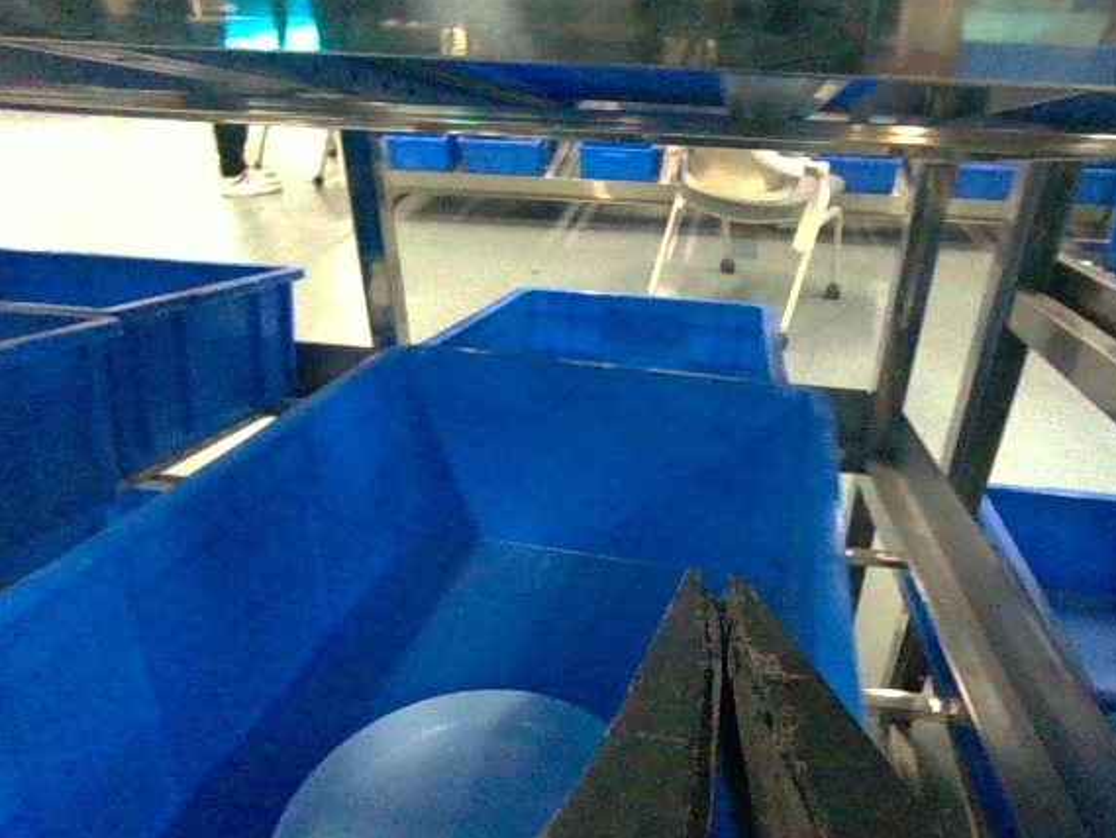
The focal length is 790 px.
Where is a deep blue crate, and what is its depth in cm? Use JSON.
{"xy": [732, 340], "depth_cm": 104.2}
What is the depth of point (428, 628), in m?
0.55
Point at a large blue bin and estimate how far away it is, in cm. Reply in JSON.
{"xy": [465, 519], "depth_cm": 65.2}
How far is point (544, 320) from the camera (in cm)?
103.9
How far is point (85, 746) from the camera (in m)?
0.34
